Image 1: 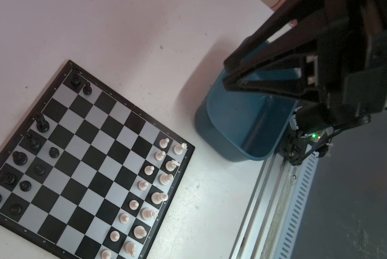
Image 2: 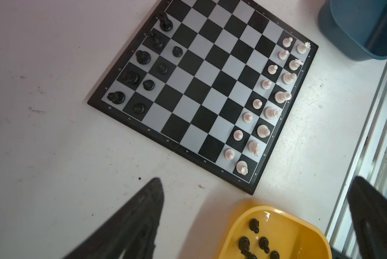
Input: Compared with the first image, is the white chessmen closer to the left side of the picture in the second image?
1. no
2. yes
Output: 1
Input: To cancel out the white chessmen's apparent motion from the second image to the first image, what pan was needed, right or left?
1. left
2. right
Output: 1
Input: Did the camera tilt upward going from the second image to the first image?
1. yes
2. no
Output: 1
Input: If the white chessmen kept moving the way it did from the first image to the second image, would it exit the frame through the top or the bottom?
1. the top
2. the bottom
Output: 1
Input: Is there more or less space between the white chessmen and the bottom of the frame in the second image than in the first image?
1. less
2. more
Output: 2
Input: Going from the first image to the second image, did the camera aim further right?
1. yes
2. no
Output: 2
